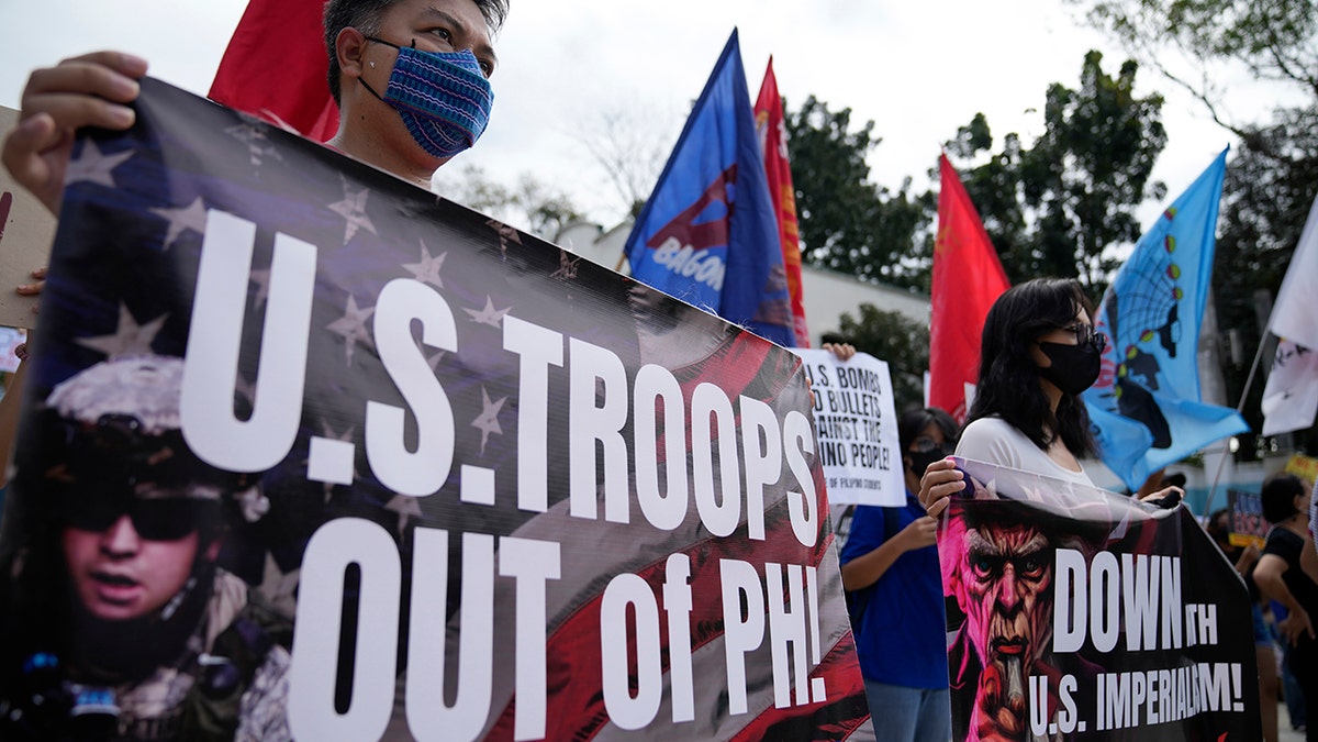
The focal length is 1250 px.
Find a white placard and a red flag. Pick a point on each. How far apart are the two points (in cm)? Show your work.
White placard: pixel (856, 428), depth ≈ 342.1 cm
Red flag: pixel (782, 191), depth ≈ 440.2 cm
Offset across the image ≈ 79.1 cm
Depth offset = 440.2 - 342.1 = 98.1 cm
Total distance = sqrt(offset across the image^2 + depth offset^2) = sqrt(79.1^2 + 98.1^2) = 126.0 cm
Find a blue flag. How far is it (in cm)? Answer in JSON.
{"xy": [1159, 343], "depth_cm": 463.7}
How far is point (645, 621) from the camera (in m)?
1.769
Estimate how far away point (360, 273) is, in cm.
161.7
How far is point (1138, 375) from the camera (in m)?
4.625
